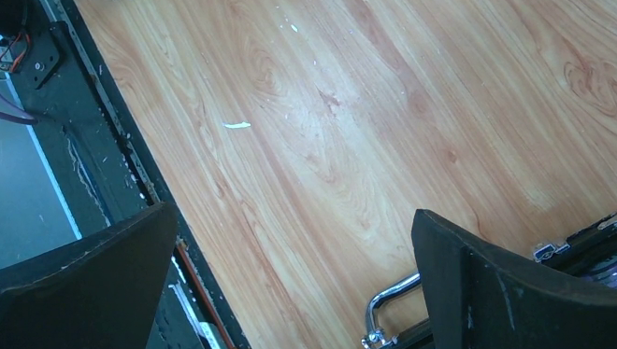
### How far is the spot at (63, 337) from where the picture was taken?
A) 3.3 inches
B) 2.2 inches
A

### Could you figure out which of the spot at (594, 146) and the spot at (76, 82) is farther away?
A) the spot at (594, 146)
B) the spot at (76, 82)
B

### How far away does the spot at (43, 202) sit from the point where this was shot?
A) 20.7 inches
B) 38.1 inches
A

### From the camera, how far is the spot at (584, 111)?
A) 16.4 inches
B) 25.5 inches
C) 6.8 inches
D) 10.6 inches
D

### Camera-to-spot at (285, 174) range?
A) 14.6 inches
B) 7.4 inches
A

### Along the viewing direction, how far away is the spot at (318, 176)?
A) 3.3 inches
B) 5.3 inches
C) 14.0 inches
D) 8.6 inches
C

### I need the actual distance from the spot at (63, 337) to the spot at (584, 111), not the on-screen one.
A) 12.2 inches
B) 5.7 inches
A

